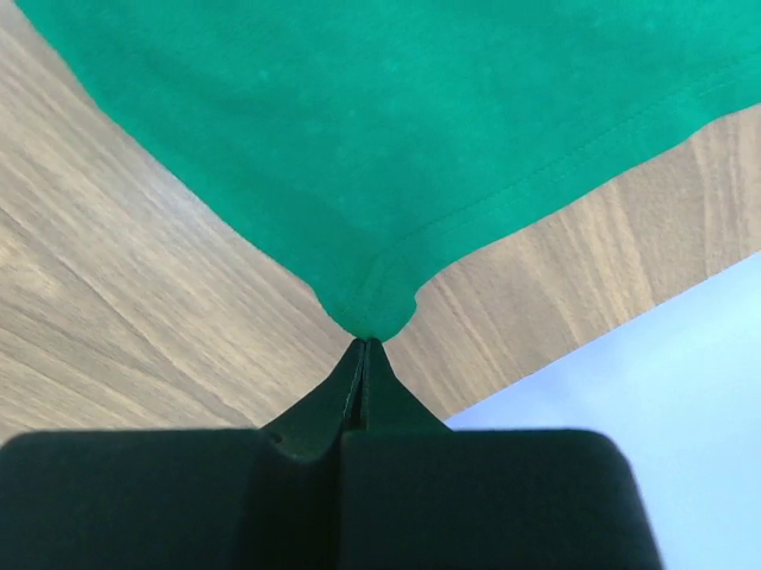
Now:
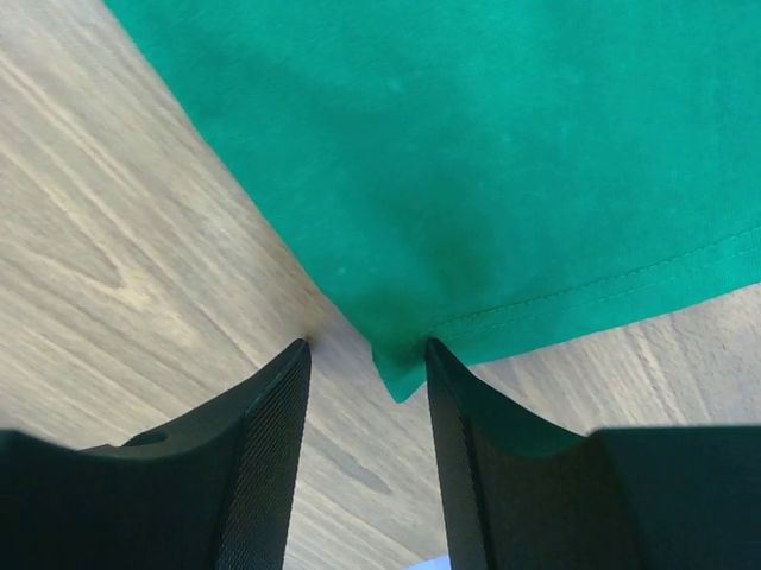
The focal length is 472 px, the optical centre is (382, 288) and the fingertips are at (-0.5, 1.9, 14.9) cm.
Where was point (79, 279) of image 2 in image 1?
out of view
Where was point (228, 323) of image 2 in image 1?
[89, 273]
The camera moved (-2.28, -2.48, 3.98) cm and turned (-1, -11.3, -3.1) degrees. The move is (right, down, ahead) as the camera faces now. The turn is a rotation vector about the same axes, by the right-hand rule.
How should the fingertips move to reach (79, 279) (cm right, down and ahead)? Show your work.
In image 1: out of view, so can't triangulate
Estimated depth ~ 14.1 cm
Right of the camera ~ -9.2 cm
Down from the camera ~ -0.3 cm
From the fingertips = (right, down, depth) - fingertips = (-9.2, -0.3, 14.1) - (-0.5, 1.9, 14.9) = (-8.7, -2.2, -0.8) cm
If I closed now, would that point be between the fingertips? no
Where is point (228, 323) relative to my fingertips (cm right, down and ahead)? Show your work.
In image 1: (89, 273)
Lens distortion: small
With the camera's turn undone = (89, 273) rotated by (1, 11.3, 3.1) degrees = (206, 254)
Parallax in y = 254 - 323 = -69 px
Pixels from centre = 254 - 288 = -34 px
Depth = (focal length * move down - pixels from centre * move ahead) / parallax = (472 * (-2.48) - (-34) * 3.98) / (-69) = (-1170.56 - (-135.32)) / (-69) = -1035.24 / (-69) = 15.0 cm
Right of the camera = (x - centre x) * depth / focal length = (228 - 382) * 15.0 / 472 = -4.9 cm
Down from the camera = (y - centre y) * depth / focal length = (323 - 288) * 15.0 / 472 = 1.1 cm
From the fingertips = (right, down, depth) - fingertips = (-4.9, 1.1, 15.0) - (-0.5, 1.9, 14.9) = (-4.4, -0.8, 0.1) cm
If I closed now, would that point be between the fingertips? maybe
